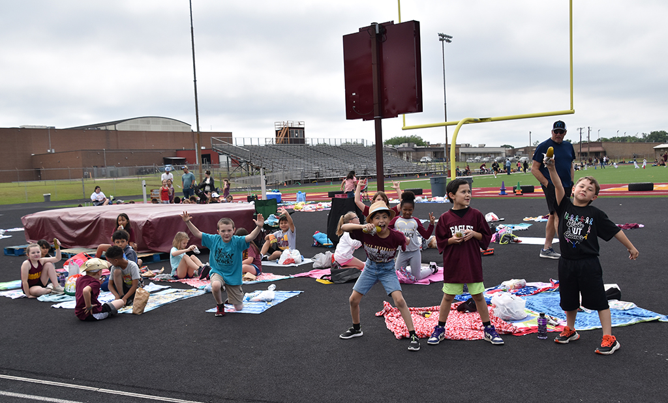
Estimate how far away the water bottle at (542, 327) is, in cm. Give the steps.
Opposite edges: (542, 312), (542, 339)
Actual span ≈ 27.2 cm
Apparent span = 339 - 312 = 27 px
Focal length ≈ 460 px
Distance from the camera = focal length · actual span / apparent span = 460 · 27.2 / 27 = 463.4 cm
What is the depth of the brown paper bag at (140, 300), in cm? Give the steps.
Opposite edges: (143, 288), (136, 314)
Actual span ≈ 37.0 cm
Apparent span = √((143 - 136)² + (314 - 288)²) = 27 px
Distance from the camera = focal length · actual span / apparent span = 460 · 37.0 / 27 = 630.4 cm
